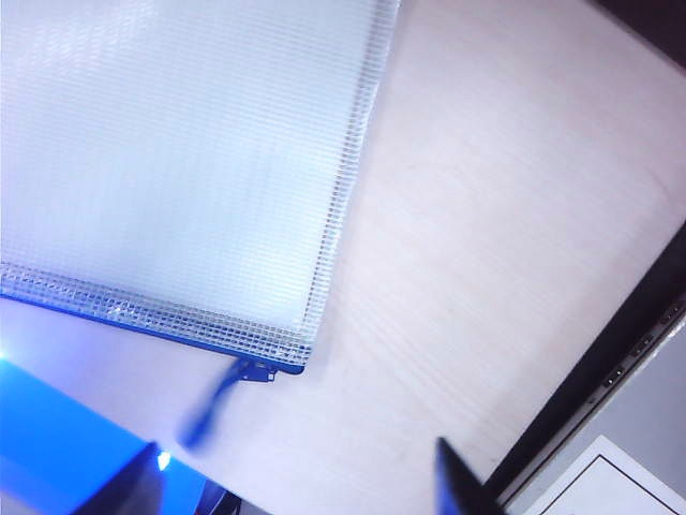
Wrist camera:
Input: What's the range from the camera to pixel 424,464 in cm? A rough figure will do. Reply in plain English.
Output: Its depth is about 27 cm.
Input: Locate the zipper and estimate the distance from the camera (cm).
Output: 256,372, 26 cm
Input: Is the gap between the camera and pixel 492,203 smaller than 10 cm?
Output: No.
